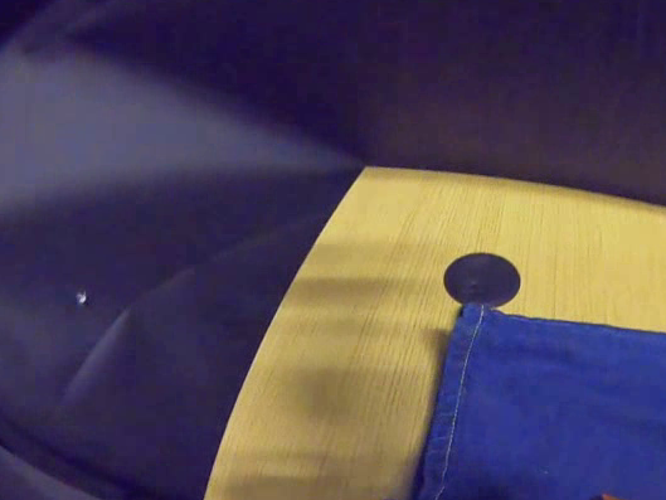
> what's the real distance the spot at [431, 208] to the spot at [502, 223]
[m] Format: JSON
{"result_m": 0.064}
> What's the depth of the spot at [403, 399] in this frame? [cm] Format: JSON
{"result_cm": 22.8}
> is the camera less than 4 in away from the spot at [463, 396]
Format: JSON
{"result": false}
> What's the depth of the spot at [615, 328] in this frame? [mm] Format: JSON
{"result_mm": 214}
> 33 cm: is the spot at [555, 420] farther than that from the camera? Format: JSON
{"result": false}
